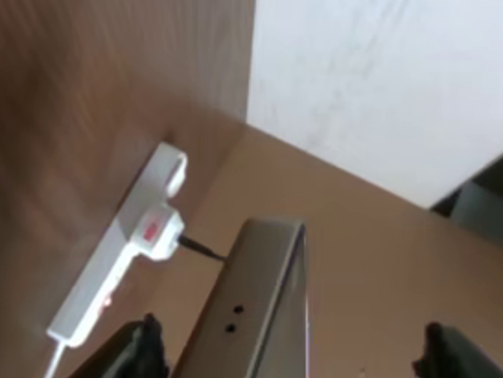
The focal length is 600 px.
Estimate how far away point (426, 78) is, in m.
0.699
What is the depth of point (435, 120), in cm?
77.4
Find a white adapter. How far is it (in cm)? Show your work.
Location: (144, 231)
Edges: (77, 345), (187, 161)
Size in the image = √((187 − 77)² + (345 − 161)²) = 214 px
True size ≈ 20.2 cm
Distance from the camera = focal length × true size / size in the image = 600 × 20.2 / 214 = 56.6 cm
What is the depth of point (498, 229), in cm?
104.5
